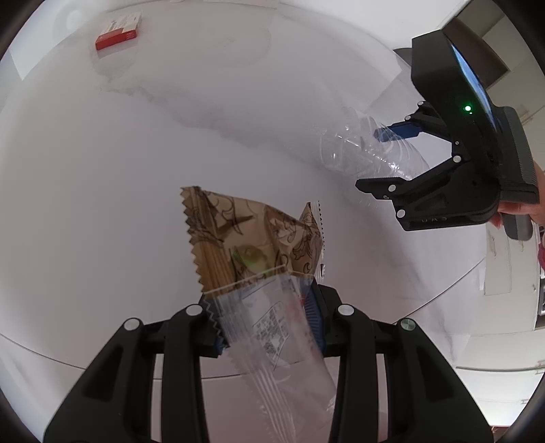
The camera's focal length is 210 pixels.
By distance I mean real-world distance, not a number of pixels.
> Please give distance of pixel (362,286) from pixel (240,116).
19.8 centimetres.
> 28 centimetres — is the white round table at (119,170) closer than that to the camera?
Yes.
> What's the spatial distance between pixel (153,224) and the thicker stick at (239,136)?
Not in this picture.
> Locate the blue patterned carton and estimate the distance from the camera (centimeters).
No blue patterned carton visible.
